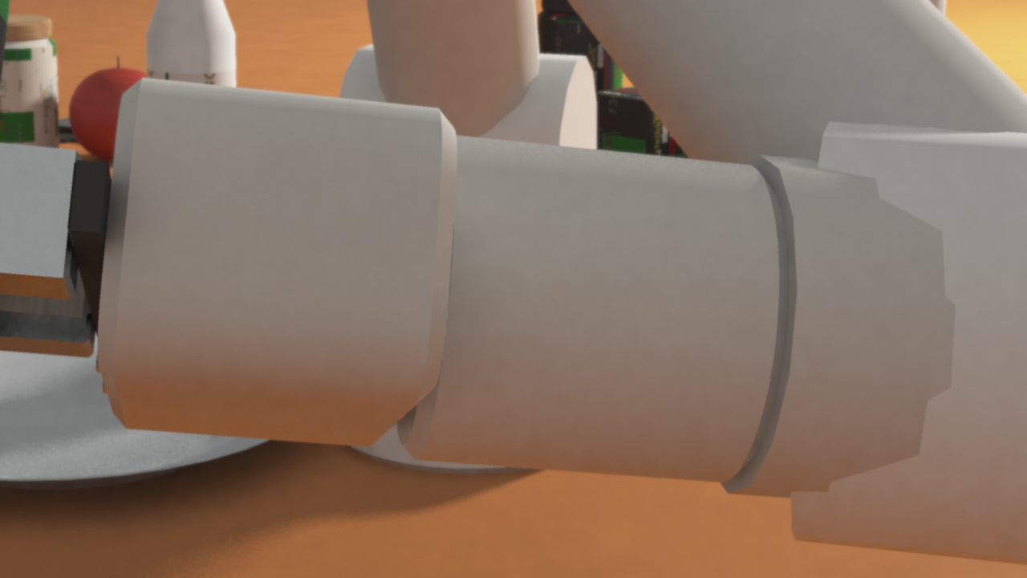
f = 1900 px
Nearer to camera: the spot at (131, 474), or the spot at (869, 530)? Reply in plain English.
The spot at (869, 530) sits closer.
Nearer to camera: the spot at (54, 452), or the spot at (872, 331)? Reply in plain English.
The spot at (872, 331) sits closer.
Nearer to camera: the spot at (1015, 431), or the spot at (485, 469)? Reply in plain English.
The spot at (1015, 431) sits closer.
Let me know the depth of the spot at (752, 510). Reply in plain English.
Roughly 32.6 inches from the viewpoint.
